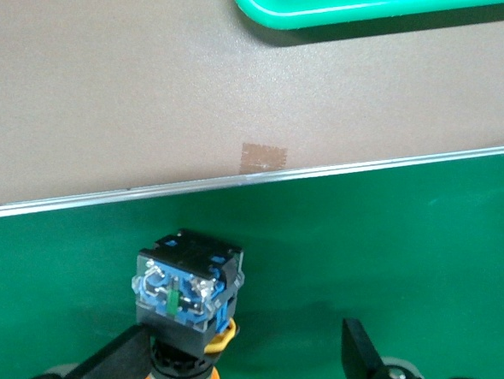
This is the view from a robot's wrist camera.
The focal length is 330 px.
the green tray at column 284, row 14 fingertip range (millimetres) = 163
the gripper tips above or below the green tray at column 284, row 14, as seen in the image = below
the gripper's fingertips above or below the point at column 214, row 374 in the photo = above
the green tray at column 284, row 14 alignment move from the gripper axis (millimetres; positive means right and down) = 18, -159
